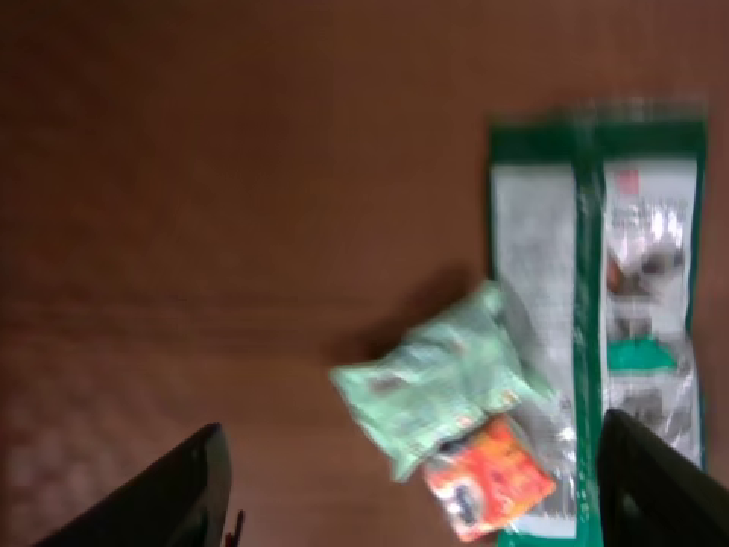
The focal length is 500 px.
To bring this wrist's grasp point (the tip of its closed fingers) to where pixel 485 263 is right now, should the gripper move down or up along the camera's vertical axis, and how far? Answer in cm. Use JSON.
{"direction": "up", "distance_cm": 4.1}

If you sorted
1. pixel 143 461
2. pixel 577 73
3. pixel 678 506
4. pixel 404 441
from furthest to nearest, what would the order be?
1. pixel 143 461
2. pixel 577 73
3. pixel 404 441
4. pixel 678 506

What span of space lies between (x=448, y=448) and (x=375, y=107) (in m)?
0.241

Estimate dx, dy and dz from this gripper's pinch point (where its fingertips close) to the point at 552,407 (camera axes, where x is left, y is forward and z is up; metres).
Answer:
(-0.117, 0.218, -0.054)

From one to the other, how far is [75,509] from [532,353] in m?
0.344

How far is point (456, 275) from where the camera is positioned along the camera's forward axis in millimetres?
344

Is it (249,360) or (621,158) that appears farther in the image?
(249,360)

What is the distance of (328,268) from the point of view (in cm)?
35.4

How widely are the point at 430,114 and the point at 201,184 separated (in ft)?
0.568

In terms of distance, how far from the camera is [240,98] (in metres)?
0.365

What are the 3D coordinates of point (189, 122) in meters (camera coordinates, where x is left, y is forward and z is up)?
(0.127, 0.369, 0.110)

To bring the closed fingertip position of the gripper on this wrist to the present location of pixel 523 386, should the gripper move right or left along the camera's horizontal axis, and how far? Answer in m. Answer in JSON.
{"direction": "right", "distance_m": 0.091}

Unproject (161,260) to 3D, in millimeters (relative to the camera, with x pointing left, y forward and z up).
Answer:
(146, 368, 9)

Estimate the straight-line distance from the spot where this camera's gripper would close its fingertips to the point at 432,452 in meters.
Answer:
0.241

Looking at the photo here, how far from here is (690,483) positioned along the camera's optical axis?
65mm

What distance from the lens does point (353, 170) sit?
1.163ft

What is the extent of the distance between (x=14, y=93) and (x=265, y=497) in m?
0.350

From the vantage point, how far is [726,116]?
325mm

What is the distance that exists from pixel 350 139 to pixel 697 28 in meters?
0.259

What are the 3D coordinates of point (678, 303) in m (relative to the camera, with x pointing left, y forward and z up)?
(-0.209, 0.312, -0.020)

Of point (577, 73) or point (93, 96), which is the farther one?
point (93, 96)

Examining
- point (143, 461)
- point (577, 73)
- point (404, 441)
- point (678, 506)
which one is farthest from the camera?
point (143, 461)

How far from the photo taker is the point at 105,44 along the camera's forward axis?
0.378 metres

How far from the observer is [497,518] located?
303 mm

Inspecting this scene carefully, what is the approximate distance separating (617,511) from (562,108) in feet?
1.028

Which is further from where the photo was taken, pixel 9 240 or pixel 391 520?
pixel 9 240

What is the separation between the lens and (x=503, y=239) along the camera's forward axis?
0.328 meters
